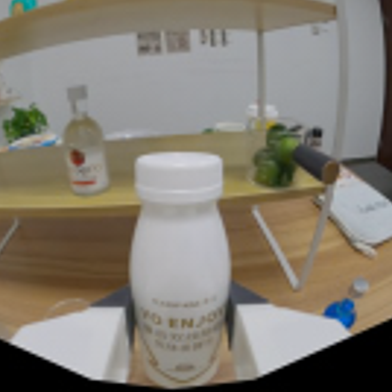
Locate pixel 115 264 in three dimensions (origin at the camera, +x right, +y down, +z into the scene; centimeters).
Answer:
(-11.8, 10.6, 36.2)

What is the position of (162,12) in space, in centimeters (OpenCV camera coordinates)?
(-2.7, -16.2, 18.5)

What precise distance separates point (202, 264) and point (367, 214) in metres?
0.449

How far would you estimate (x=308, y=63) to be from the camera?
187.4 centimetres

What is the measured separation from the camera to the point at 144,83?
1.802 m

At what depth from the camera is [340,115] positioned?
192 mm

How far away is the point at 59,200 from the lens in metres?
0.214

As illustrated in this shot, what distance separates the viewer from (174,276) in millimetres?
94

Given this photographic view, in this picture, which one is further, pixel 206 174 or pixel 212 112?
pixel 212 112

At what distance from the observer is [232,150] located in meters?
0.320

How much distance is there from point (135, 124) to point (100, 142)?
73.53 inches

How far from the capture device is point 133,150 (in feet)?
1.079

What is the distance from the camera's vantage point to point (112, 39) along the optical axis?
158.8 centimetres

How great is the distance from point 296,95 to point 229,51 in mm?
723

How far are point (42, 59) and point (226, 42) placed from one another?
1.499 m

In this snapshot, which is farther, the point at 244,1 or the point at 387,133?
the point at 387,133

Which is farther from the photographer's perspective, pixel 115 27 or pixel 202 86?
pixel 202 86
